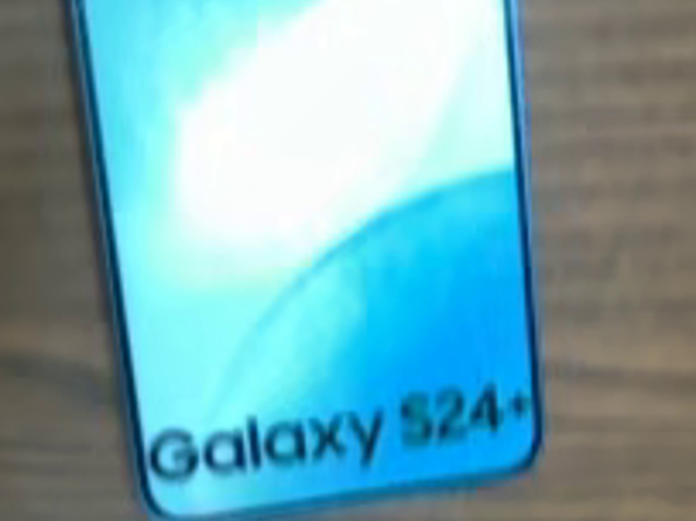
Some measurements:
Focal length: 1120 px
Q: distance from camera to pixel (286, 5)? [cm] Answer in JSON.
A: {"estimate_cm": 19.1}
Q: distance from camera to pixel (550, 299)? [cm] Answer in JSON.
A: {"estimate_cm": 21.5}
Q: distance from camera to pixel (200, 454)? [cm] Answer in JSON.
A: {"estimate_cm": 19.5}
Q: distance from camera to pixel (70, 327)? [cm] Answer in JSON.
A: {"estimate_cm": 19.6}
